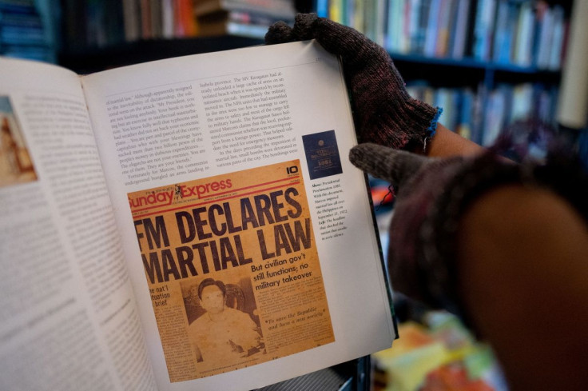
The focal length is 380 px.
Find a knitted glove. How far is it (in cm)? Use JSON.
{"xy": [367, 84], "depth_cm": 30.6}
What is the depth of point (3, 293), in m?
0.217
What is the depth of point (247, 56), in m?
0.294
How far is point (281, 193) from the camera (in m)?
0.299
